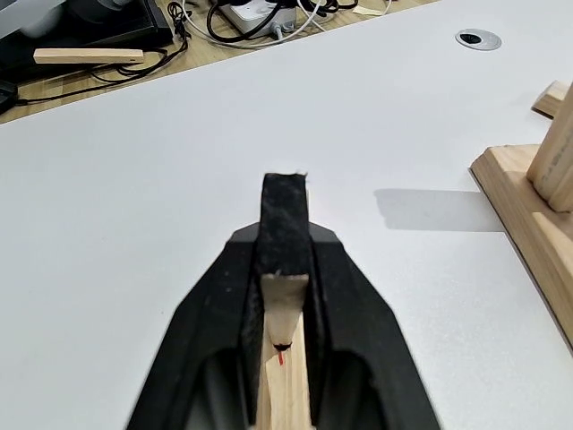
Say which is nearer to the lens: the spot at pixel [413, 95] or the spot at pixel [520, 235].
spot at pixel [520, 235]
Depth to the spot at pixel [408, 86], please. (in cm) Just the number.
31.4
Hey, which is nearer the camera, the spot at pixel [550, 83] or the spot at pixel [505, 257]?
spot at pixel [505, 257]
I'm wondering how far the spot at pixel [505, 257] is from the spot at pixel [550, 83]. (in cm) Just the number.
22.2
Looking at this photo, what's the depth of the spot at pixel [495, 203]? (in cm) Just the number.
21.8
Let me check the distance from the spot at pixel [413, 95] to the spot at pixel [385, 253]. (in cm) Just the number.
20.6
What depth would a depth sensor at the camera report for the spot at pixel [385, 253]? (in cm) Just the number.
20.5
